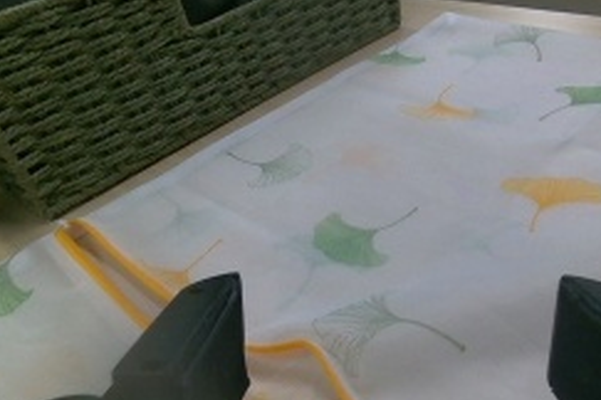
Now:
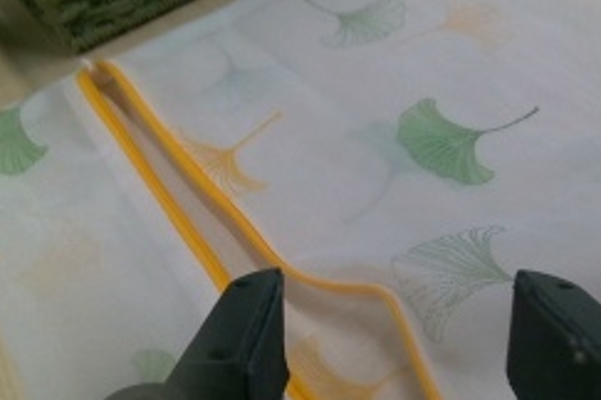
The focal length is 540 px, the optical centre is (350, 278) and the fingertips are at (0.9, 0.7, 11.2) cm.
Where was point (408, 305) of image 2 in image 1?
[329, 353]
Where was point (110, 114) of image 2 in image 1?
[84, 258]
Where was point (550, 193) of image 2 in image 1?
[430, 263]
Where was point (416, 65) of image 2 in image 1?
[323, 191]
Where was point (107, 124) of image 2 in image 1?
[82, 265]
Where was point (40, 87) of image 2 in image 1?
[24, 246]
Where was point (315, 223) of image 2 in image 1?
[255, 311]
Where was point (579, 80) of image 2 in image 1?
[444, 184]
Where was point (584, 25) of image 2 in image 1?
[443, 148]
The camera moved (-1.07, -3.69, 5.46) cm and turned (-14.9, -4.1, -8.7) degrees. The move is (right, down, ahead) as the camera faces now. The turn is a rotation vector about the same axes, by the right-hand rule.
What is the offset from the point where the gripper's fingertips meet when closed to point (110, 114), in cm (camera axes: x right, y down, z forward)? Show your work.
Match in image 1: (84, 258)
Lens distortion: small
Without the rotation = (84, 258) rotated by (14.9, 4.1, 8.7) degrees = (135, 77)
Parallax in y = 77 - 114 = -37 px
Pixels from centre = 77 - 278 = -201 px
Depth = (focal length * move down - pixels from centre * move ahead) / parallax = (540 * (-3.69) - (-201) * 5.46) / (-37) = (-1992.6 - (-1097.46)) / (-37) = -895.14 / (-37) = 24.2 cm
Right of the camera = (x - centre x) * depth / focal length = (110 - 350) * 24.2 / 540 = -10.8 cm
Down from the camera = (y - centre y) * depth / focal length = (114 - 278) * 24.2 / 540 = -7.3 cm
Offset = (right, down, depth) - fingertips = (-10.8, -7.3, 24.2) - (0.9, 0.7, 11.2) = (-11.7, -8.0, 13.0) cm
If I closed now, would that point be between the fingertips? no
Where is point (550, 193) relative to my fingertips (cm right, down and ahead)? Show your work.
Match in image 1: (430, 263)
Lens distortion: small
Without the rotation = (430, 263) rotated by (14.9, 4.1, 8.7) degrees = (487, 134)
Parallax in x = 487 - 550 = -63 px
Pixels from centre = 487 - 350 = 137 px
Depth = (focal length * move right - pixels from centre * move ahead) / parallax = (540 * (-1.07) - 137 * 5.46) / (-63) = (-577.8 - 748.02) / (-63) = -1325.82 / (-63) = 21.0 cm
Right of the camera = (x - centre x) * depth / focal length = (550 - 350) * 21.0 / 540 = 7.8 cm
Down from the camera = (y - centre y) * depth / focal length = (193 - 278) * 21.0 / 540 = -3.3 cm
Offset = (right, down, depth) - fingertips = (7.8, -3.3, 21.0) - (0.9, 0.7, 11.2) = (6.9, -4.0, 9.8) cm
If I closed now, would that point be between the fingertips? no
